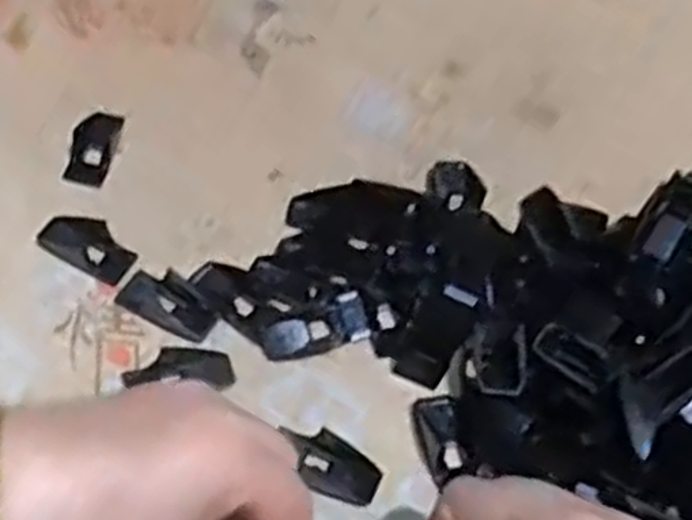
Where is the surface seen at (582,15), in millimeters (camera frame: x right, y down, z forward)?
(119, -124, 510)

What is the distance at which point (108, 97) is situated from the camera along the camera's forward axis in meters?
0.435

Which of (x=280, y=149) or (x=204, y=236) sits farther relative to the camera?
(x=280, y=149)

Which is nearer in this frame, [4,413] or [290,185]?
[4,413]

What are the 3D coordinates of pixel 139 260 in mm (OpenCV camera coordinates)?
(-87, 0, 377)

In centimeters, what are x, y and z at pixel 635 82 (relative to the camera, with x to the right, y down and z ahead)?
(13.7, -8.4, 48.1)

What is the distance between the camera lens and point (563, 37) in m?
0.499

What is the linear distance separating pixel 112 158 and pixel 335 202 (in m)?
0.104

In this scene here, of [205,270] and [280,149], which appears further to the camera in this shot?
[280,149]

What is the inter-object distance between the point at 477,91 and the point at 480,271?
135 mm

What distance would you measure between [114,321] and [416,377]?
12.2 cm

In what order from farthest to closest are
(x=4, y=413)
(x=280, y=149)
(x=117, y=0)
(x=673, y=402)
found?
(x=117, y=0)
(x=280, y=149)
(x=673, y=402)
(x=4, y=413)

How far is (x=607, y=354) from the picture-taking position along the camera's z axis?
355mm

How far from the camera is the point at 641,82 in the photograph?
0.482 m

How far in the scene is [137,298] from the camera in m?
0.367

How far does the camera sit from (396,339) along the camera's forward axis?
1.206 ft

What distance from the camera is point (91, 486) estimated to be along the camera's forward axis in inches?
8.79

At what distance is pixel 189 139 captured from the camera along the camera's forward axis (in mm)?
425

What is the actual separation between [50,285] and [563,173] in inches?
9.24

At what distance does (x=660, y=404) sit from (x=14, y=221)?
0.870 feet

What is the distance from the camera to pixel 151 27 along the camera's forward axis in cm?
47.1

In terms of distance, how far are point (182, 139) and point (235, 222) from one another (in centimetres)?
5.5

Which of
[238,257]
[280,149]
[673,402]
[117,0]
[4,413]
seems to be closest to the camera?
[4,413]
